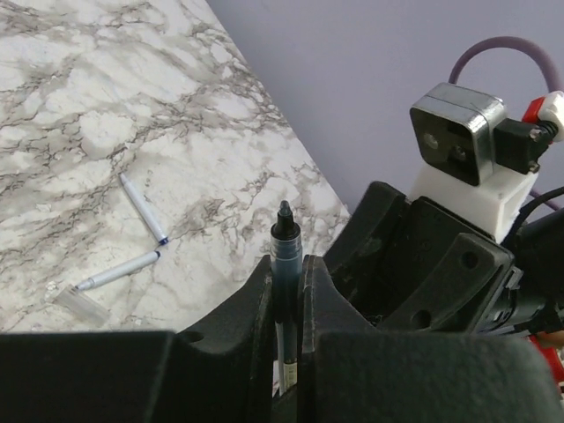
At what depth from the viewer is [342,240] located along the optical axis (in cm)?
20.6

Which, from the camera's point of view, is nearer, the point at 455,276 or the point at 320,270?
the point at 320,270

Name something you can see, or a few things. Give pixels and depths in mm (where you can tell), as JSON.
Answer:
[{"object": "clear cap", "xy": [80, 304]}, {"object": "black pen", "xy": [285, 251], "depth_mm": 111}]

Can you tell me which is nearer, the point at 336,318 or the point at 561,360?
the point at 336,318

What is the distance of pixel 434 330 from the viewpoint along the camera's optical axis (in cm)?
16.0

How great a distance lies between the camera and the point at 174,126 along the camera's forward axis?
498 mm

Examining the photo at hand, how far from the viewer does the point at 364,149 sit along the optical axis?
73.4cm

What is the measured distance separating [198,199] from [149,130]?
0.10 meters

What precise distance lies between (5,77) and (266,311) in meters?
0.39

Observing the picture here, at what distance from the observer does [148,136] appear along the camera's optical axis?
456mm

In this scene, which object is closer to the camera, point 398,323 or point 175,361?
point 175,361

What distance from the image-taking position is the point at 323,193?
70.8 cm

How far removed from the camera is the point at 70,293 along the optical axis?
1.020ft

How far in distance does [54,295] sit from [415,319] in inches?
10.67

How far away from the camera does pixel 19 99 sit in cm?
36.2

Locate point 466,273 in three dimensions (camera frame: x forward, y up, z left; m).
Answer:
(0.159, -0.027, -0.080)

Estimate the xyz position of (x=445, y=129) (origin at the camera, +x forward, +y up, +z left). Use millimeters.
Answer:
(173, 38, -76)

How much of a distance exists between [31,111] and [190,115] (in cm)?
20.2
